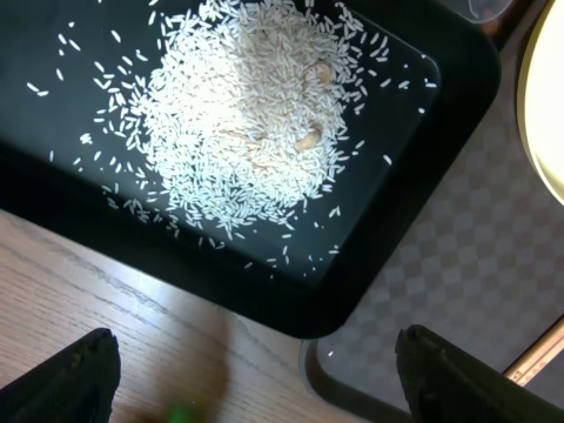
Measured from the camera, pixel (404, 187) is 23.2 cm away.
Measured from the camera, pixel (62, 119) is 21.4 cm away.
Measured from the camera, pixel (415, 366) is 8.6 cm away.
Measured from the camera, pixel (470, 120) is 20.6 cm away.
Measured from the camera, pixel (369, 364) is 28.4 cm away.
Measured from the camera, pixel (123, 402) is 28.1 cm away.
